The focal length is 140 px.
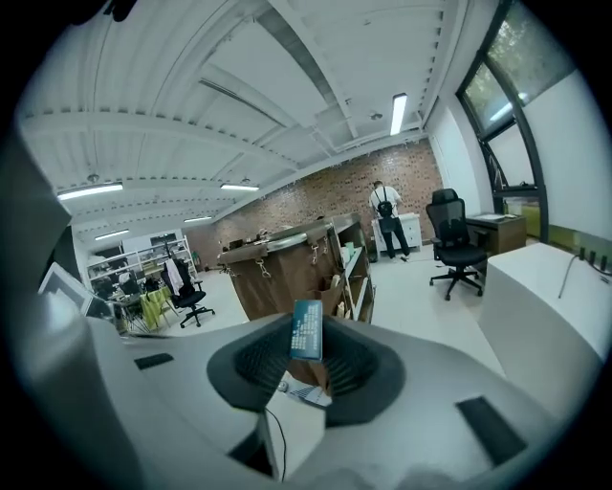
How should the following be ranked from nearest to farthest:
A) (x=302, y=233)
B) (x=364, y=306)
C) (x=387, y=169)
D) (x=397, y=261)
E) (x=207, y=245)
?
(x=302, y=233)
(x=364, y=306)
(x=397, y=261)
(x=387, y=169)
(x=207, y=245)

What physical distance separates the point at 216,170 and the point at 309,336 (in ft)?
13.384

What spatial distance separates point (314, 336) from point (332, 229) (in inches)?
20.73

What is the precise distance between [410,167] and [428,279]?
2544 millimetres

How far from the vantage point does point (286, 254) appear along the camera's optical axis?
388 mm

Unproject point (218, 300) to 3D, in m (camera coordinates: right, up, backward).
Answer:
(-1.933, -1.237, -2.723)

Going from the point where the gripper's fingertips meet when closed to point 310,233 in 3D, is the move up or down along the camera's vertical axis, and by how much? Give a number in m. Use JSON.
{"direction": "up", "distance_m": 0.083}

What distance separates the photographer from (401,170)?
8.971ft

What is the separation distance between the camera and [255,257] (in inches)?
15.19

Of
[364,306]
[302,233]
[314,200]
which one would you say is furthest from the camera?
[314,200]

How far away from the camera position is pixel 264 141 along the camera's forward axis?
94.09 inches

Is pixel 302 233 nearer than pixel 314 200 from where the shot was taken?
Yes

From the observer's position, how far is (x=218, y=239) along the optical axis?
16.919 feet

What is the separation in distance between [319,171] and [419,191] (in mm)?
2559

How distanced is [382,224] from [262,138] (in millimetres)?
2825

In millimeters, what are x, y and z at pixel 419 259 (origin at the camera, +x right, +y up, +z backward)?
(1998, -298, -2186)

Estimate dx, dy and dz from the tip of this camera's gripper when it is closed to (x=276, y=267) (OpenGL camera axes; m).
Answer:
(-0.077, -0.014, -0.282)

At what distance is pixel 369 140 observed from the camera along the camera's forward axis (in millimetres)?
2697

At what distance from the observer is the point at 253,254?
0.385m

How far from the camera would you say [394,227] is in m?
2.385

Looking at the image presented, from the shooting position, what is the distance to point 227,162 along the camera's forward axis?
2.792 metres

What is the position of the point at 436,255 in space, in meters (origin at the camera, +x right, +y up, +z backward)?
(1.449, -0.133, -1.295)

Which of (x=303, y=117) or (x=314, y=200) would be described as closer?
(x=303, y=117)

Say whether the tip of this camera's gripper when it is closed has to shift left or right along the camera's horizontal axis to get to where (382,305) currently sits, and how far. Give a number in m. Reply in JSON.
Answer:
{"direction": "right", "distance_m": 0.853}

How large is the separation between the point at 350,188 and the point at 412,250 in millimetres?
2071

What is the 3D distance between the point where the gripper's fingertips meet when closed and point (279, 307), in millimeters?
380

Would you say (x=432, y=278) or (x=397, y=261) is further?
(x=397, y=261)
